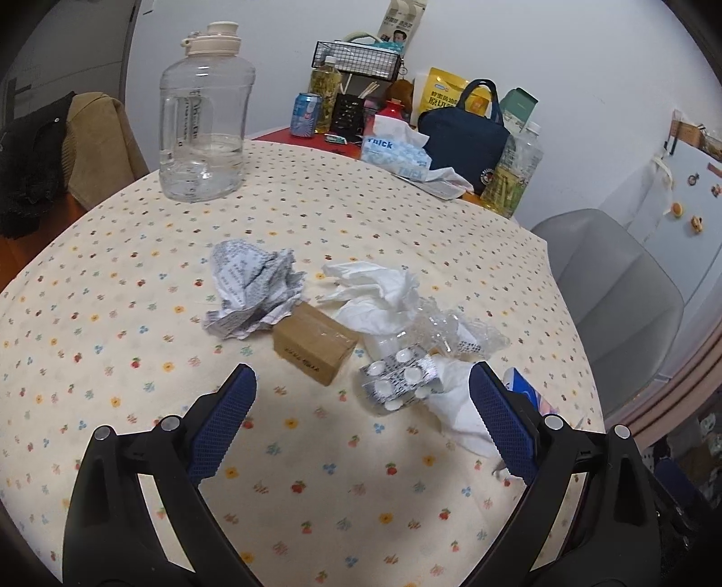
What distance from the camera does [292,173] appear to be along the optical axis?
0.413 metres

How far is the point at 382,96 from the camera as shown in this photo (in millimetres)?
726

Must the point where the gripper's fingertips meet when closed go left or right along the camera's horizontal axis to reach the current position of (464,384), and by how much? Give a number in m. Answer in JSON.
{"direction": "right", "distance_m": 0.065}

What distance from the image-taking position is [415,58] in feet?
2.238

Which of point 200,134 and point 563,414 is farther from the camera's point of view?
point 200,134

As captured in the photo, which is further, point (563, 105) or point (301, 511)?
point (563, 105)

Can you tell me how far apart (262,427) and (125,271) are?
19.0cm

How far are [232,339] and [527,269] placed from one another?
0.424 m

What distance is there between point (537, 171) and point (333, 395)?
1.075m

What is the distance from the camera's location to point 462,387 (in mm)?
155

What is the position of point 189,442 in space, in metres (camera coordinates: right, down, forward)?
(-0.048, 0.043, 0.058)

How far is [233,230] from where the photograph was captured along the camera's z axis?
268mm

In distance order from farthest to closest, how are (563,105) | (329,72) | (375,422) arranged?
(563,105) → (329,72) → (375,422)

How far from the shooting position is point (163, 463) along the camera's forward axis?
1.82 inches

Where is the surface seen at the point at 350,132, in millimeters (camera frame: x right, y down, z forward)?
(-31, -465, 737)

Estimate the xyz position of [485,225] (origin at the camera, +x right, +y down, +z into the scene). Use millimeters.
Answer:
(232, -118, 470)

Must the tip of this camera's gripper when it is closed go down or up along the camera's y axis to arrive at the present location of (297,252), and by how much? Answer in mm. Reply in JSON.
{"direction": "up", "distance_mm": 70}

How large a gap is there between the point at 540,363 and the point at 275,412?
0.843 ft

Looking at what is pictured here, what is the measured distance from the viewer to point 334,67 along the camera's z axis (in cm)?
58.0

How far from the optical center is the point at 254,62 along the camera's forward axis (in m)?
0.742

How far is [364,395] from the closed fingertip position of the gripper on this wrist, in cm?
5.7

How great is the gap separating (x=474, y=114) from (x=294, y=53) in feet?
2.286

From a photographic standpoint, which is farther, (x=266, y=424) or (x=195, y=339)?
(x=195, y=339)

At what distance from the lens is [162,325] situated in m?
0.165

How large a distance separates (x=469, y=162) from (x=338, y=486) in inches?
26.08

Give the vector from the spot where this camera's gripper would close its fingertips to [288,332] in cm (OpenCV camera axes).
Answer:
(-4.4, -0.8, 3.6)

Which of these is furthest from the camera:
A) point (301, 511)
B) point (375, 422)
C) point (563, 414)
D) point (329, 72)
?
point (329, 72)
